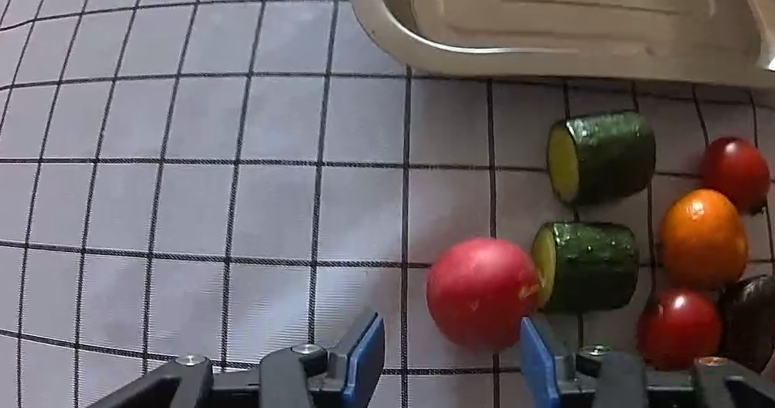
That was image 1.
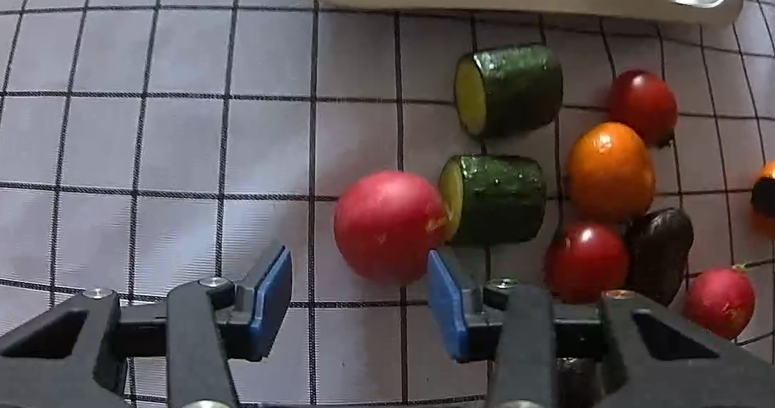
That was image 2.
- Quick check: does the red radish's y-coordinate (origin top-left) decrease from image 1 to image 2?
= yes
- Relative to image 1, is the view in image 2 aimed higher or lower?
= lower
